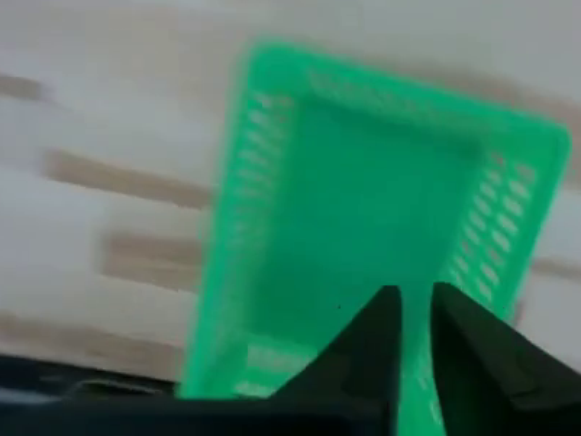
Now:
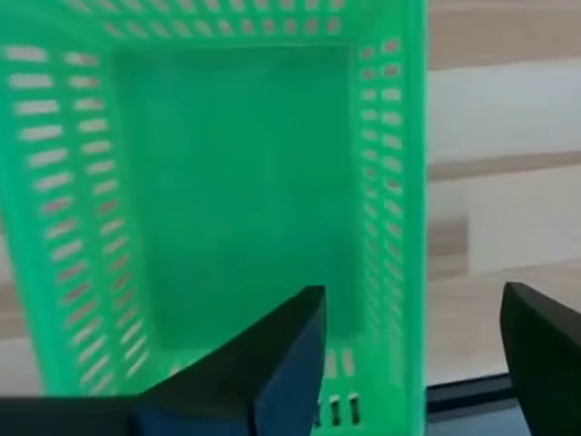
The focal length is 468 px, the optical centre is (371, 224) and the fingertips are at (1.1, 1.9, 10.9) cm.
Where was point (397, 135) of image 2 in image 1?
[514, 223]
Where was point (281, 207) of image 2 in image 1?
[386, 246]
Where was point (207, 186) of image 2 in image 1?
[335, 214]
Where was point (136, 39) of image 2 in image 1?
[328, 94]
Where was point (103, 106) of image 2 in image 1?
[285, 134]
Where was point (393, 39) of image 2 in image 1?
[529, 168]
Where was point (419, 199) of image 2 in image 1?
[518, 277]
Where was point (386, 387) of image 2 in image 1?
[423, 416]
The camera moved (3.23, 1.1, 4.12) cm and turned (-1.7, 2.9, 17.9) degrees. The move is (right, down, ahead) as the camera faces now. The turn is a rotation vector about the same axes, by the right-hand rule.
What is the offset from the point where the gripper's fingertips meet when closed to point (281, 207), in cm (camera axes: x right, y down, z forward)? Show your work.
Same point in image 1: (386, 246)
Lens distortion: small
Corrected for the turn = (386, 246) rotated by (1.7, -2.9, -17.9) degrees = (367, 230)
Parallax in x = 367 - 281 = 86 px
Pixels from centre = 367 - 371 = -4 px
Depth = (focal length × move right - pixels from centre × move ahead) / parallax = (468 × 3.23 - (-4) × 4.12) / 86 = (1511.64 - (-16.48)) / 86 = 1528.12 / 86 = 17.8 cm
Right of the camera = (x - centre x) × depth / focal length = (281 - 371) × 17.8 / 468 = -3.4 cm
Down from the camera = (y - centre y) × depth / focal length = (207 - 224) × 17.8 / 468 = -0.6 cm
From the fingertips = (right, down, depth) - fingertips = (-3.4, -0.6, 17.8) - (1.1, 1.9, 10.9) = (-4.5, -2.5, 6.9) cm
Between the fingers? no
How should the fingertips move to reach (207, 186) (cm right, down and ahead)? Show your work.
Same point in image 1: (335, 214)
Lens distortion: small
Corrected for the turn = (335, 214) rotated by (1.7, -2.9, -17.9) degrees = (308, 216)
Parallax in x = 308 - 207 = 101 px
Pixels from centre = 308 - 371 = -63 px
Depth = (focal length × move right - pixels from centre × move ahead) / parallax = (468 × 3.23 - (-63) × 4.12) / 101 = (1511.64 - (-259.56)) / 101 = 1771.2 / 101 = 17.5 cm
Right of the camera = (x - centre x) × depth / focal length = (207 - 371) × 17.5 / 468 = -6.1 cm
Down from the camera = (y - centre y) × depth / focal length = (186 - 224) × 17.5 / 468 = -1.4 cm
From the fingertips = (right, down, depth) - fingertips = (-6.1, -1.4, 17.5) - (1.1, 1.9, 10.9) = (-7.2, -3.3, 6.6) cm
Between the fingers? no
